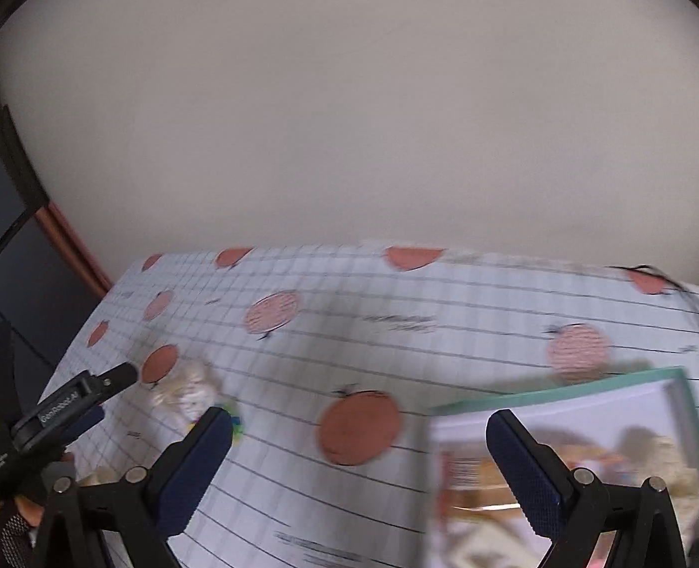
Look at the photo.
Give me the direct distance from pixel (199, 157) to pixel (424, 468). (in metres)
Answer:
About 0.546 m, straight-line.
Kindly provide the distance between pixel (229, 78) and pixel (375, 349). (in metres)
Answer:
Estimated: 0.409 m.
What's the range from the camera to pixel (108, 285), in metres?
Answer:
Maybe 1.269 m.
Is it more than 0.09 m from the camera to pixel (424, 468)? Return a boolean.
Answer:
True
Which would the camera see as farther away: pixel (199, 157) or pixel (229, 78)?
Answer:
Pixel (199, 157).
